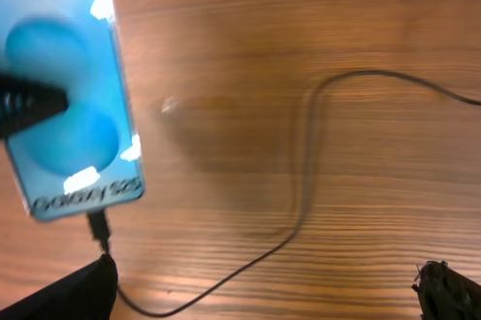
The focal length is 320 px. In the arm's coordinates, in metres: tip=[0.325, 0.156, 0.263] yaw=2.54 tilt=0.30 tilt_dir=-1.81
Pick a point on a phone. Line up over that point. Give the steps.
Phone: pixel (44, 38)
Spot straight below the gripper: (296, 155)
Gap right in the picture ~ -0.130 m
Gap up in the picture ~ 0.088 m
Picture right, in the arm's axes = (cos(yaw), sin(yaw)) = (cos(2.54), sin(2.54)) = (-0.824, 0.566)
Picture up, in the arm's axes = (-sin(yaw), cos(yaw)) = (-0.566, -0.824)
Move = gap right * picture right + gap up * picture up = -0.130 * (-0.824, 0.566) + 0.088 * (-0.566, -0.824) = (0.057, -0.146) m
New position = tip + move = (0.325, 0.156) + (0.057, -0.146) = (0.382, 0.010) m
Length of the move = sqrt(0.057**2 + (-0.146)**2) = 0.157 m
Already lined up (within 0.02 m)? 0.157 >= 0.02, so no
